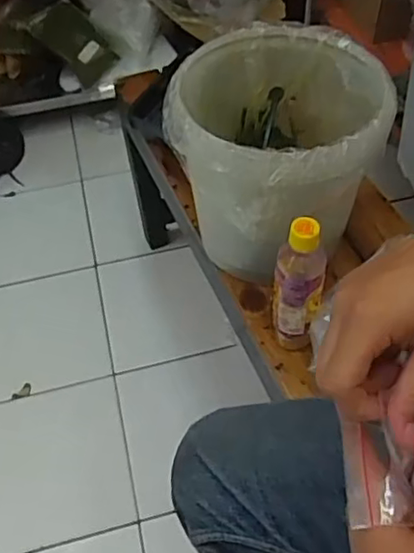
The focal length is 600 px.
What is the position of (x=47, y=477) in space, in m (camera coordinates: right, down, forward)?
(-0.311, 0.391, 1.194)

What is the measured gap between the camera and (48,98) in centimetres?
173.5

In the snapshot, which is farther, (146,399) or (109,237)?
(109,237)

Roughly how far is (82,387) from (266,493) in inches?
30.71

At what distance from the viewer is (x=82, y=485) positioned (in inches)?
46.89

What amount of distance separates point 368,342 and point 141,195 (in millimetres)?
1139

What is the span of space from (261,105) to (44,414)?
79.0 cm

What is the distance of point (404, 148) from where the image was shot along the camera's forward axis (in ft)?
3.955

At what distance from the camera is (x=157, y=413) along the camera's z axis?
4.053 ft

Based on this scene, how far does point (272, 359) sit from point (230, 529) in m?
0.225

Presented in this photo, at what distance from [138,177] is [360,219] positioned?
2.141 ft

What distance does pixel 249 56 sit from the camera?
0.769 meters

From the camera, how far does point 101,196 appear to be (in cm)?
172.3

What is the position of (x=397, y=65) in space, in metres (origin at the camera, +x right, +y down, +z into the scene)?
(0.495, -0.546, 1.530)

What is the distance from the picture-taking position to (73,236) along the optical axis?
169.0 cm

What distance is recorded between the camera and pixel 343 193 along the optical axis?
0.697 m

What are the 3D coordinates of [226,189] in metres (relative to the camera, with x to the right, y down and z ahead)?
(0.023, -0.096, 0.659)

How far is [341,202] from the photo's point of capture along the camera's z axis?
2.363 ft

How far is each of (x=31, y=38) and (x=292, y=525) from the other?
5.266ft
